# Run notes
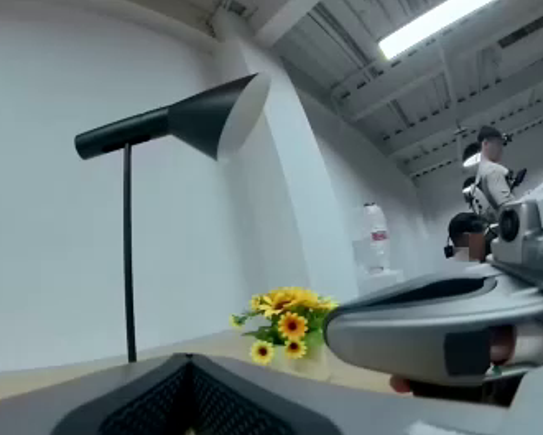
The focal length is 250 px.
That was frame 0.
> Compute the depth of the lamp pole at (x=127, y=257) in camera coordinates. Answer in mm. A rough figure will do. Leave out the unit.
279
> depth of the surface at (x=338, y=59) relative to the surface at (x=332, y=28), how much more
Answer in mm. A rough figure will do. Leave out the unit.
501
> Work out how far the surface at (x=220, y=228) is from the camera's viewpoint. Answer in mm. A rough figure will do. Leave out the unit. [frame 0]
1111
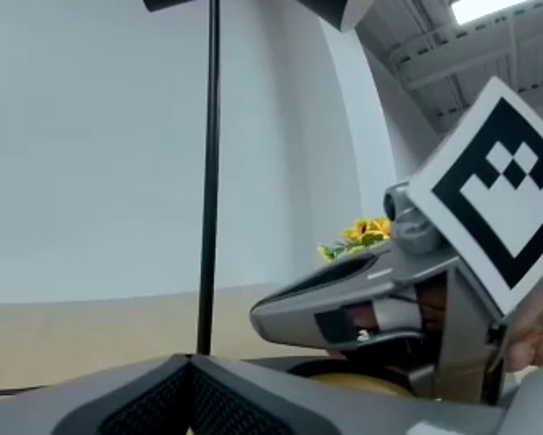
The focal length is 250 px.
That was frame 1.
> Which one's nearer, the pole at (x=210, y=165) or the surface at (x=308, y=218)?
pole at (x=210, y=165)
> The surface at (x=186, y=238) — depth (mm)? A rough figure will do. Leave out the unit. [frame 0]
955
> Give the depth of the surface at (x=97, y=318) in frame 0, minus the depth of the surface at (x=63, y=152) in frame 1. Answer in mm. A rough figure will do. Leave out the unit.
114
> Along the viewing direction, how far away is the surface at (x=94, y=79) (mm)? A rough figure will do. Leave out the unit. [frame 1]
555
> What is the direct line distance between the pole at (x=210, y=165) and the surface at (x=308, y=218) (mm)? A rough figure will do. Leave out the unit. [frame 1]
998
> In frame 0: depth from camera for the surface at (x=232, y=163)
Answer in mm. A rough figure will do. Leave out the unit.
1344
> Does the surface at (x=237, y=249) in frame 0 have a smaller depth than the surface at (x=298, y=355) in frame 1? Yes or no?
No
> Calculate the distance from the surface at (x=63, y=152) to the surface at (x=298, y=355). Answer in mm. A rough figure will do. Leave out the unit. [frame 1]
685
